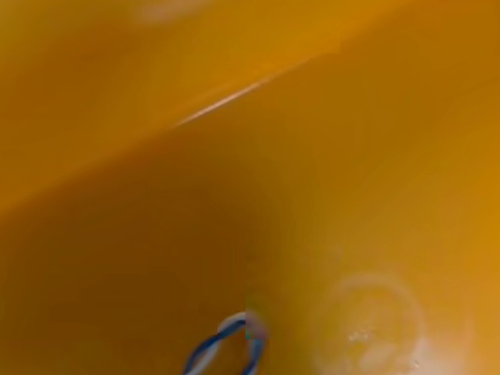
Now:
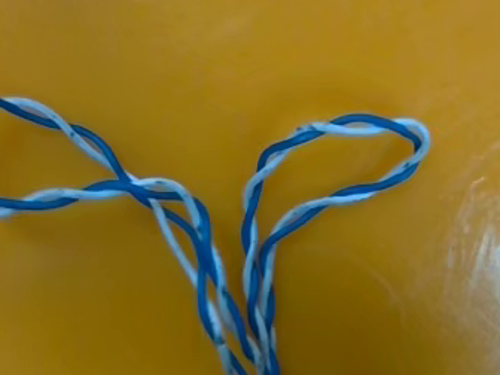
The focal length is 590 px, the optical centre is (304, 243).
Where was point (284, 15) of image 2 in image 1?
out of view
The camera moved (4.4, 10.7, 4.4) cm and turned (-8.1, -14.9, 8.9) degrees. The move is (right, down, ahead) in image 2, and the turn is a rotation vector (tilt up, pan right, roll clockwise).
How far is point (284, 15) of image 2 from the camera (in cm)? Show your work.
Match in image 1: out of view, so can't triangulate
Depth by eye: about 8.1 cm
